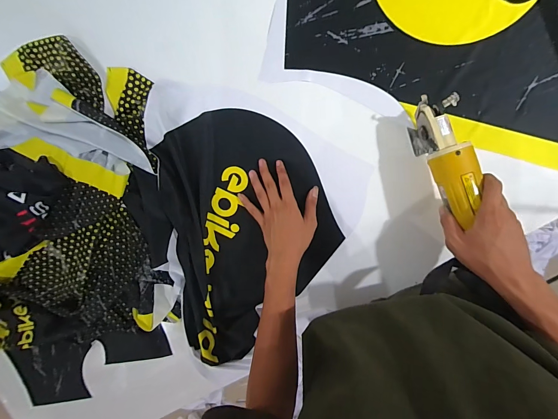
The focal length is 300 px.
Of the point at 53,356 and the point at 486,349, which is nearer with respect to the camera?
the point at 486,349

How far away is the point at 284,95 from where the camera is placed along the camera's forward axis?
0.527 m

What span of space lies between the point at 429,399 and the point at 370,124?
0.403 metres

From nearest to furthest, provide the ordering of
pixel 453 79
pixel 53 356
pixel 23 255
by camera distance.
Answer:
pixel 453 79 → pixel 23 255 → pixel 53 356

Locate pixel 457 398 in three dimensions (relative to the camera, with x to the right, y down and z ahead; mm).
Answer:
(145, 152, 244)

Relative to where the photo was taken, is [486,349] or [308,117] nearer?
[486,349]

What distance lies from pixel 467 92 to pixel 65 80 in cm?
71.0

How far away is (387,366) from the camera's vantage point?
0.939 ft

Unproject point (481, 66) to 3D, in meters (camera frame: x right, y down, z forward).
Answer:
(0.322, -0.228, 0.480)

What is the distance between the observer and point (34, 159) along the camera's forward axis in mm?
544

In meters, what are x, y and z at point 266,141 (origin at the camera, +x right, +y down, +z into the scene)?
(-0.021, -0.120, 0.538)

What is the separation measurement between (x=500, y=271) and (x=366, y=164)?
0.248 m

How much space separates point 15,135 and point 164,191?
0.321 meters

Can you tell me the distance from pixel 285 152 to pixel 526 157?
0.402m

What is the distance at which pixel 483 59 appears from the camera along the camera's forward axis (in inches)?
18.83

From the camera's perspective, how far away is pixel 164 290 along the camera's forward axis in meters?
0.597

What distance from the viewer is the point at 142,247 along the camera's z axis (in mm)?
587

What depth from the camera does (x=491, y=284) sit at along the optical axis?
0.387m

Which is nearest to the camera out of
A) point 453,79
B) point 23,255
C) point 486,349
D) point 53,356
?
point 486,349

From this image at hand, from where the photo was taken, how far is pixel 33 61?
585 mm

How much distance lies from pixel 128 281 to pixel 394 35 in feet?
2.105

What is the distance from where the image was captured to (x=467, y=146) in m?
0.427
